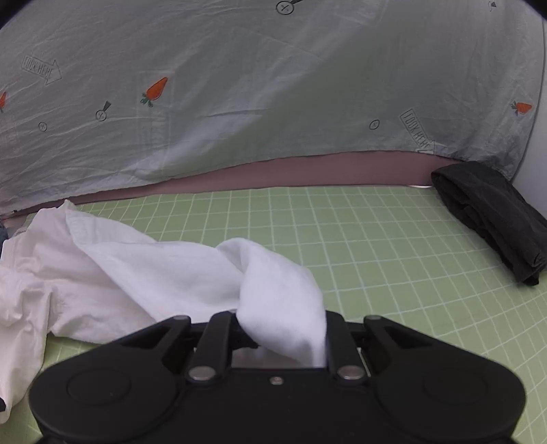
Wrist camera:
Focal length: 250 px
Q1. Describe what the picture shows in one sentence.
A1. A black gripper is at a piece of white fabric on a green checked surface, with a dark folded cloth on the right and a pale cloth with carrot pictures behind.

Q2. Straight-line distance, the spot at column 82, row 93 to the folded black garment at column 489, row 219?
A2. 33.0 inches.

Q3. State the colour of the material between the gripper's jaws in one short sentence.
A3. The material between the jaws is white.

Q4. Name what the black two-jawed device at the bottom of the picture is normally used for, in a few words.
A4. Grasping and holding objects

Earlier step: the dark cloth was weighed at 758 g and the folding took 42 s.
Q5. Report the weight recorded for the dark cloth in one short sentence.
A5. The dark cloth weighed 758 g.

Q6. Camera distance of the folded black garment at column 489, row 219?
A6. 13.9 inches.

